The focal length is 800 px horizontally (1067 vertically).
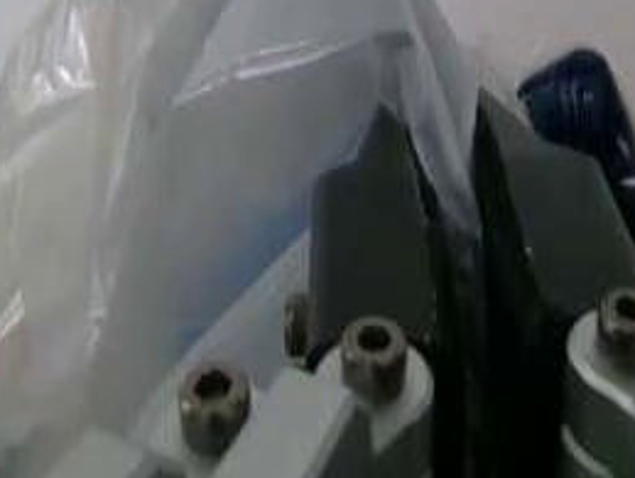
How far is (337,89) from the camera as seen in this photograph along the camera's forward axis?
135 mm

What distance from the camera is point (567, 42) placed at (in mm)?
391

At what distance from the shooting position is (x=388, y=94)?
0.132 metres

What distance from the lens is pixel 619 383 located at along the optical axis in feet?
0.278

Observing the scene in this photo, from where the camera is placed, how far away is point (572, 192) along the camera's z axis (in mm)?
108

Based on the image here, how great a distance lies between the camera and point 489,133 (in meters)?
0.121

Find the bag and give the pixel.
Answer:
(236, 60)

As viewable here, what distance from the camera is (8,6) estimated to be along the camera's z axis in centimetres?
59.4

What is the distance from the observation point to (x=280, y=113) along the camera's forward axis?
5.50 inches
